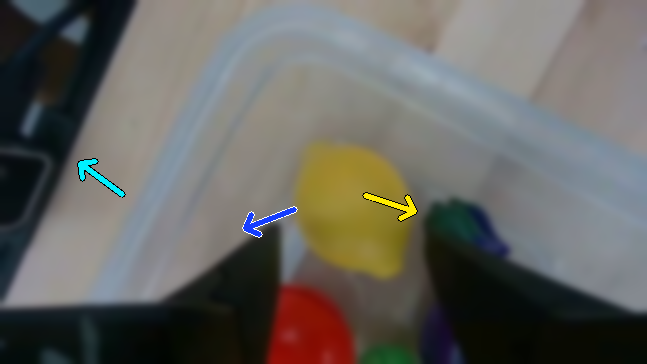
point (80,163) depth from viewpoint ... 176 millimeters
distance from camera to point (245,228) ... 160 millimeters
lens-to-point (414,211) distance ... 146 millimeters
